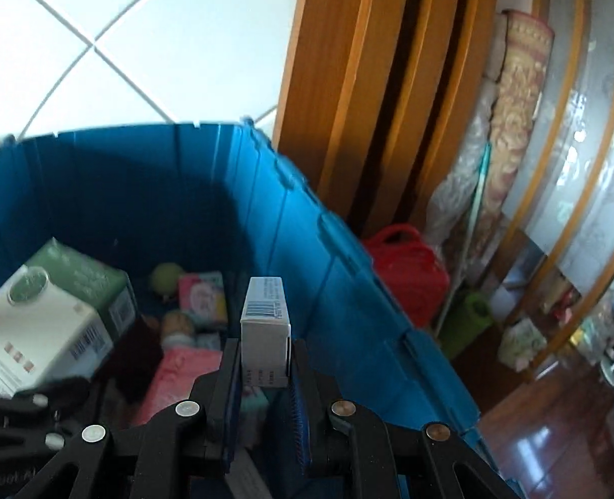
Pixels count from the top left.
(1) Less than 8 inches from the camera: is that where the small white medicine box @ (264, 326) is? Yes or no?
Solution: yes
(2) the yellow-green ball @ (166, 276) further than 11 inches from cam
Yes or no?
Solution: yes
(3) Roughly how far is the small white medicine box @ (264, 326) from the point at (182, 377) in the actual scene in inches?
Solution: Best guess: 8.5 inches.
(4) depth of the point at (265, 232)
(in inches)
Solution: About 13.1 inches.
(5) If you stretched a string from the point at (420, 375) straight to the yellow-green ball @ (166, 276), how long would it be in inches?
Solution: Looks like 17.5 inches.
